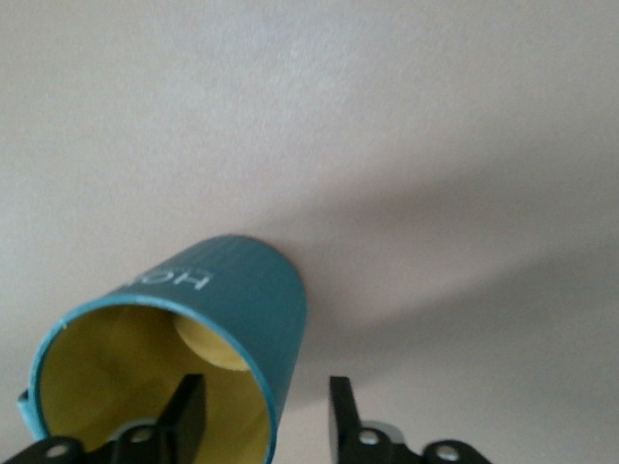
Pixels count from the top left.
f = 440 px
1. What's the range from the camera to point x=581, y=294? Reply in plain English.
It's 8.1 inches away.
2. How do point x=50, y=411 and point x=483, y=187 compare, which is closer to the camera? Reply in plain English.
Point x=50, y=411 is nearer the lens.
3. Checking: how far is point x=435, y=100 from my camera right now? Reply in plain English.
Around 7.7 inches.
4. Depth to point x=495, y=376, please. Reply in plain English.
Looks like 8.6 inches.
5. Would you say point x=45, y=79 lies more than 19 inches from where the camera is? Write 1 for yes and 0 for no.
0
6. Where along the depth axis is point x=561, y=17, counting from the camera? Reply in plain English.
7.2 inches.
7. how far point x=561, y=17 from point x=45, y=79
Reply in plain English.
About 9.4 inches.
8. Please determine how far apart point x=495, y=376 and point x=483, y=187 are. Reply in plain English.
Roughly 3.7 inches in a straight line.
